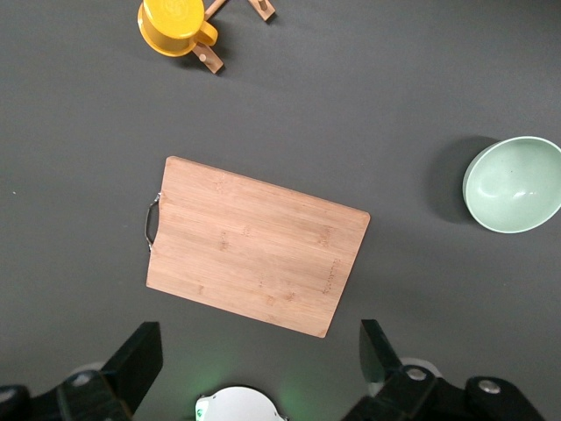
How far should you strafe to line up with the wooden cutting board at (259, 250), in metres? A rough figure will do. 0.03 left
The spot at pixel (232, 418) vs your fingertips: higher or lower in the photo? lower
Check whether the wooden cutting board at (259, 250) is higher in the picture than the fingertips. yes
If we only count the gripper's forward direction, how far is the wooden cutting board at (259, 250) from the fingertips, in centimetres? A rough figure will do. 40
